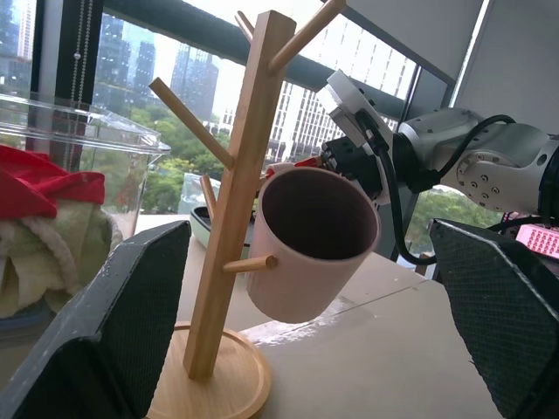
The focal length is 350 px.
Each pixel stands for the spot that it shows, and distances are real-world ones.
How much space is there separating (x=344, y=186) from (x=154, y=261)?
0.603ft

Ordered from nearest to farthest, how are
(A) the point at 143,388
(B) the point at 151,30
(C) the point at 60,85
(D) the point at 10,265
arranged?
1. (A) the point at 143,388
2. (D) the point at 10,265
3. (C) the point at 60,85
4. (B) the point at 151,30

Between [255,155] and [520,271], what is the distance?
0.611 ft

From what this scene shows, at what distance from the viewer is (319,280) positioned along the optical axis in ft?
0.695

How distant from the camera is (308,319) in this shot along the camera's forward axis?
0.268 m

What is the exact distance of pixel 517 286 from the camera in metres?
0.065

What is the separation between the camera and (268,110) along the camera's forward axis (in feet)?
0.742

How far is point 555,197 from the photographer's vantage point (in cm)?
24.6

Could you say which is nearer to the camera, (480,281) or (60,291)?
(480,281)

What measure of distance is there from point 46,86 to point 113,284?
0.648 meters

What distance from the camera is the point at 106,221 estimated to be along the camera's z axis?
29.9 cm

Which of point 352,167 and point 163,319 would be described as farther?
point 352,167

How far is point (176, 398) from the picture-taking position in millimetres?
252

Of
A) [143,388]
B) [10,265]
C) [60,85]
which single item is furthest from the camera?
[60,85]

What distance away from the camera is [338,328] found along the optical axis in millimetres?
435

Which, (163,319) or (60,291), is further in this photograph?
(60,291)

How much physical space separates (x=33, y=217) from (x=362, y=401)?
0.314 m

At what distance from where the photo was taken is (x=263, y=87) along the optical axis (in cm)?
21.9

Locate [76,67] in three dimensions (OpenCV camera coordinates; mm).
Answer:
(-335, -236, 557)

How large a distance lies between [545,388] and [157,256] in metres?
0.078

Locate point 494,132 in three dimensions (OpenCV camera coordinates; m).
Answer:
(0.176, -0.065, 0.279)

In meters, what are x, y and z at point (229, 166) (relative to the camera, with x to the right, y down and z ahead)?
(-0.034, -0.030, 0.232)
